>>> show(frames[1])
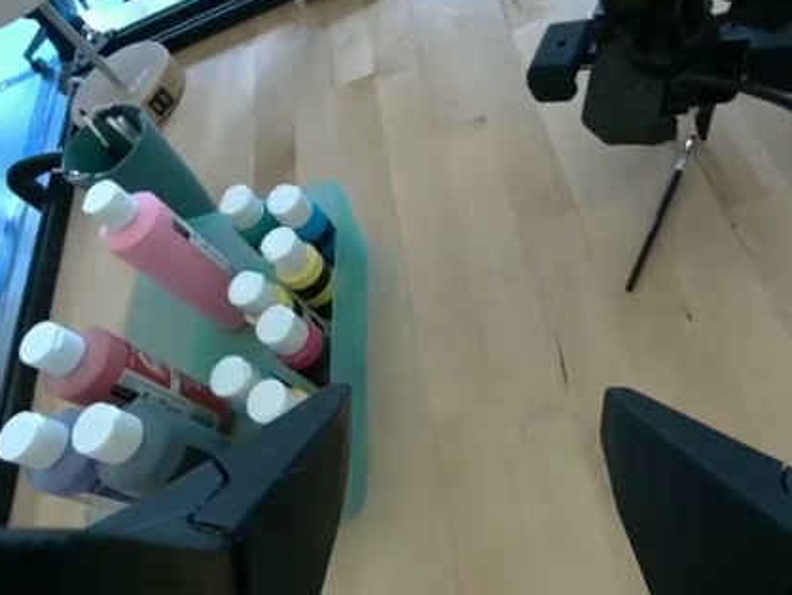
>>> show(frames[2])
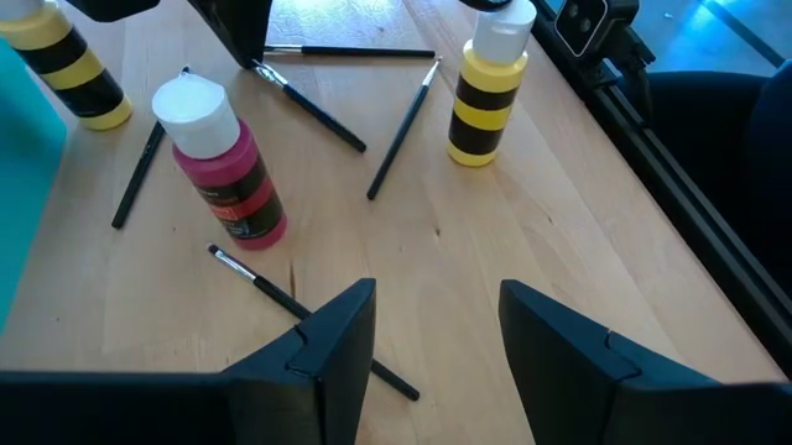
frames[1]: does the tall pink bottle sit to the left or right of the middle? Left.
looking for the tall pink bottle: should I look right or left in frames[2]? Left.
